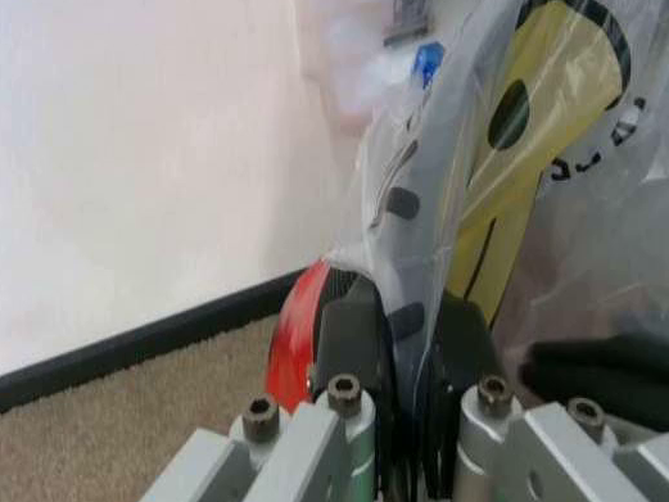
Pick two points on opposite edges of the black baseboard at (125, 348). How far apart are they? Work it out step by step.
True size ≈ 3.9 cm
Edge pixels: (120, 334), (131, 365)
Size in the image = √((131 - 120)² + (365 - 334)²) = 33 px
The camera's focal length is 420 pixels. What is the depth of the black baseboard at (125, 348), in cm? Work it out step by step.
Distance from the camera = focal length · true size / size in the image = 420 · 3.9 / 33 = 49.6 cm
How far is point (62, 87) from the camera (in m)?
0.302
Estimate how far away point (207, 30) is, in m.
0.304
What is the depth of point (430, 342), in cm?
10.9
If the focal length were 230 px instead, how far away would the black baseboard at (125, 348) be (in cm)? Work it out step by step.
Distance from the camera = focal length · true size / size in the image = 230 · 3.9 / 33 = 27.2 cm
